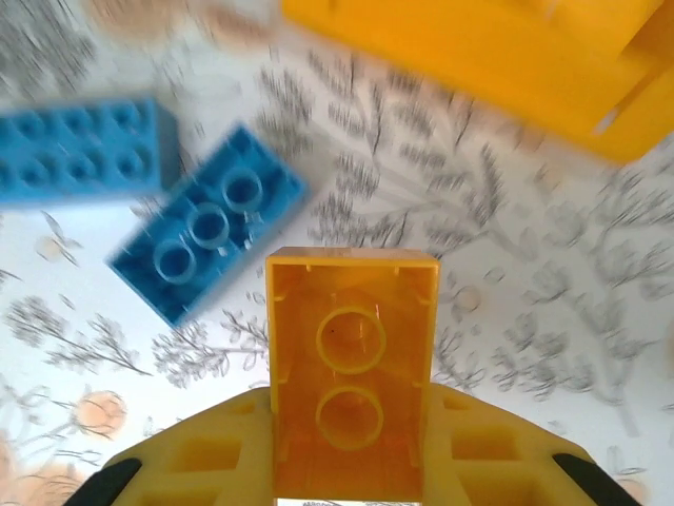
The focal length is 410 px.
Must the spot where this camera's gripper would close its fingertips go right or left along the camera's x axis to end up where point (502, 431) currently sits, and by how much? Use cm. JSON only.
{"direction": "right", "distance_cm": 2.6}

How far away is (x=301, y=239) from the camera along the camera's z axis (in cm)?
15.5

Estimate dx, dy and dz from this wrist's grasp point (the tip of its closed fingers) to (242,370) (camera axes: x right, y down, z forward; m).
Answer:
(-0.038, 0.009, 0.061)

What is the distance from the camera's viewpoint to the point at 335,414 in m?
0.078

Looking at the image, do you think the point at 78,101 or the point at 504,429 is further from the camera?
the point at 78,101

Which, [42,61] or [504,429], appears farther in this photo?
[42,61]

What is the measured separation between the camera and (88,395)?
15.5 centimetres

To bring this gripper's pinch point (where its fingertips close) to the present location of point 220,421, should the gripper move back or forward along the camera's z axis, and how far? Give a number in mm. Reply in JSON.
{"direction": "back", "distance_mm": 18}

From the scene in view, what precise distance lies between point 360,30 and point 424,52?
0.80 inches

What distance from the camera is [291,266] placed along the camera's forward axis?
75 millimetres

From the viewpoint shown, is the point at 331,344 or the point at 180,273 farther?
the point at 180,273

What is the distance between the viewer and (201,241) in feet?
0.436

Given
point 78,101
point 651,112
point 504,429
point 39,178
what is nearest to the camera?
point 504,429

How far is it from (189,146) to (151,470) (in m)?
0.124

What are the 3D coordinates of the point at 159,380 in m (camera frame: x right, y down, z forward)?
(-0.068, 0.048, 0.155)

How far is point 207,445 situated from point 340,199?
0.104 metres

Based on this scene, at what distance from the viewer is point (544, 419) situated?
0.502 ft

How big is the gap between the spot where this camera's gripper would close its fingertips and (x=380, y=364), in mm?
21

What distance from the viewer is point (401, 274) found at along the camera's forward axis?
0.256 feet

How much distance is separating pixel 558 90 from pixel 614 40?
24mm

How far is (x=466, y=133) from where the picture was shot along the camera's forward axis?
0.155m

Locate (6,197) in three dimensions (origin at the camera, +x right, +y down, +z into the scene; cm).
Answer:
(-11.0, -1.8, 13.5)

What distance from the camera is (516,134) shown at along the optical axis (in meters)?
0.155

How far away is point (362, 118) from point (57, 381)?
0.153 m

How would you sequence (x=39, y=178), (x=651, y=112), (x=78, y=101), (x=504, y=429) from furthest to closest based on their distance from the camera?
(x=78, y=101) > (x=39, y=178) > (x=651, y=112) > (x=504, y=429)

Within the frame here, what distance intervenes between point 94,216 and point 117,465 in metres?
0.122

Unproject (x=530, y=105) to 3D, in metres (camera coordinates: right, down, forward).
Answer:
(0.058, -0.044, 0.124)
